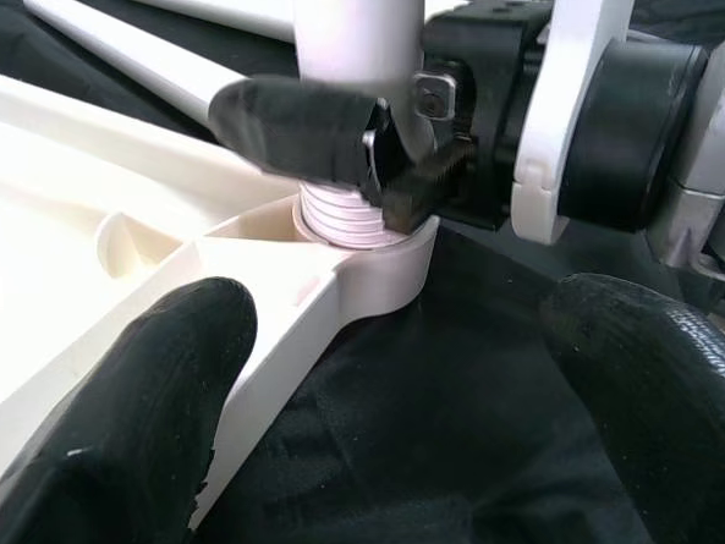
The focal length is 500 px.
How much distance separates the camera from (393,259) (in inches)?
7.03

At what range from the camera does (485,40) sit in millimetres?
113

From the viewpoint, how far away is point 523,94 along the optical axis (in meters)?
0.11

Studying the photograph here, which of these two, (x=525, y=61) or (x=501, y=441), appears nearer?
(x=525, y=61)

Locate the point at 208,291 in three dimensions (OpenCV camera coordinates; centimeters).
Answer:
(-2.7, 0.3, 8.8)

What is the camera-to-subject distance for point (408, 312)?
20.0 centimetres

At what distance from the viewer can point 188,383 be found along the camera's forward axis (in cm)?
6.9

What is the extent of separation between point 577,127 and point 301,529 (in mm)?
127

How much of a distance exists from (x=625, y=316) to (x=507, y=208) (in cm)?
5.7

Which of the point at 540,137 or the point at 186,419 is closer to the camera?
the point at 186,419

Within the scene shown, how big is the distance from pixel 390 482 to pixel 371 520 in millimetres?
13

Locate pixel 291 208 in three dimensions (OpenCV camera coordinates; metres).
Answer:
(-0.028, -0.025, 0.196)

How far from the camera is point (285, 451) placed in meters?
0.16

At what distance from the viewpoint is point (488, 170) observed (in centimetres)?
12.0

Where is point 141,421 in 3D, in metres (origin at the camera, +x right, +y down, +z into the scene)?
(-0.026, 0.018, 0.059)

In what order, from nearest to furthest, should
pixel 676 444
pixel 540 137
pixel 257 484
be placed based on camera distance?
pixel 676 444 → pixel 540 137 → pixel 257 484

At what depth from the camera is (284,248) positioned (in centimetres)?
17.0

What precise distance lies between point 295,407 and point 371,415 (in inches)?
1.02

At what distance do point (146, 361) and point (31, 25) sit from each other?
1.700 feet

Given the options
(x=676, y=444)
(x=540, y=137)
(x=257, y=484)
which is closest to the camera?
(x=676, y=444)

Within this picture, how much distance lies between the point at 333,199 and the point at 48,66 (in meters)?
0.36

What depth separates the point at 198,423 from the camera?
0.07 meters
